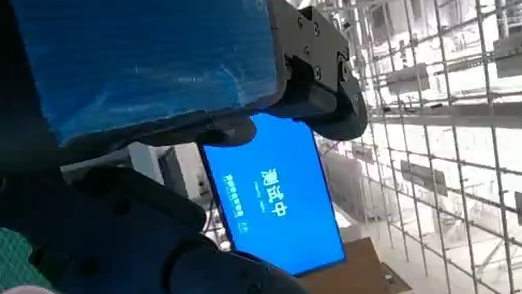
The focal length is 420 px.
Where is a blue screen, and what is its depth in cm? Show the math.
Pixel: (273, 208)
Opposite edges: (220, 212), (325, 179)
Size in the image = √((325 - 220)² + (212 - 179)²) = 110 px
Actual size ≈ 31.9 cm
Distance from the camera = focal length · actual size / size in the image = 420 · 31.9 / 110 = 121.8 cm
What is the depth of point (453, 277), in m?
4.063
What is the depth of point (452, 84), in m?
3.586
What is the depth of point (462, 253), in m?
3.949
